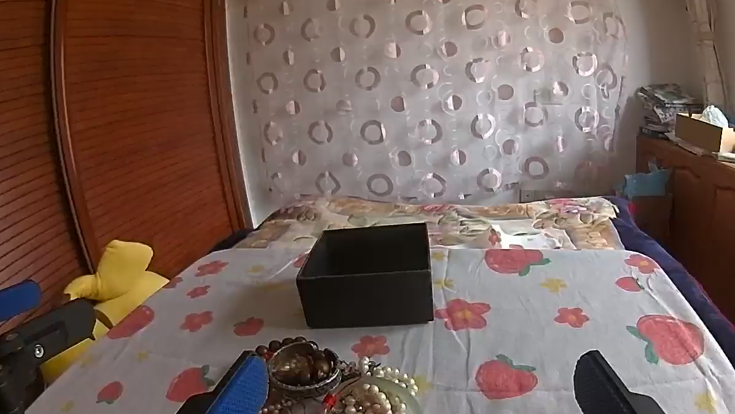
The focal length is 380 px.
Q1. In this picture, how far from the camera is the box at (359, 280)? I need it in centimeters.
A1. 34.0 centimeters

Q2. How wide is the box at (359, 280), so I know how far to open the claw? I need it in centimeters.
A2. 12.6 centimeters

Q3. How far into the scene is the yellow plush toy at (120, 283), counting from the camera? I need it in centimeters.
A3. 59.7 centimeters

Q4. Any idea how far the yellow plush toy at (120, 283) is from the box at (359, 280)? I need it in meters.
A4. 0.619 meters

